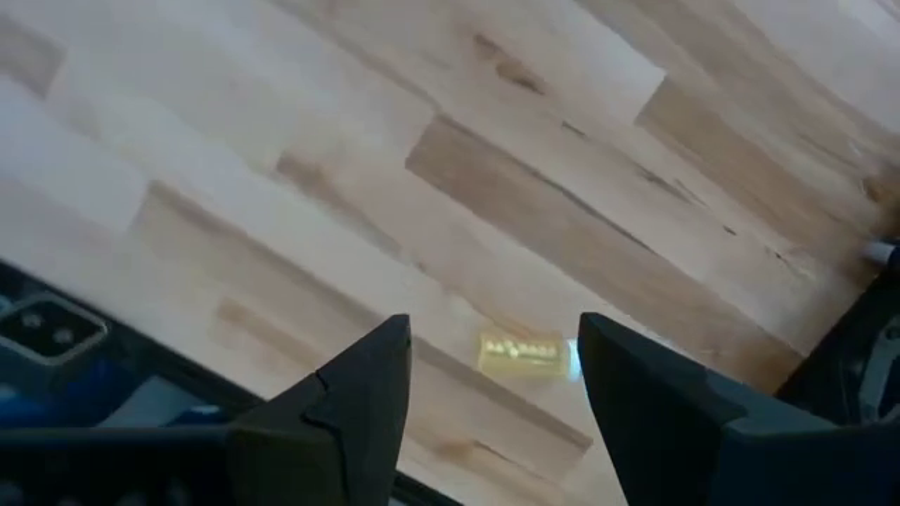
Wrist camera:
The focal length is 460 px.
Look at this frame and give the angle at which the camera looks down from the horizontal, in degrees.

76

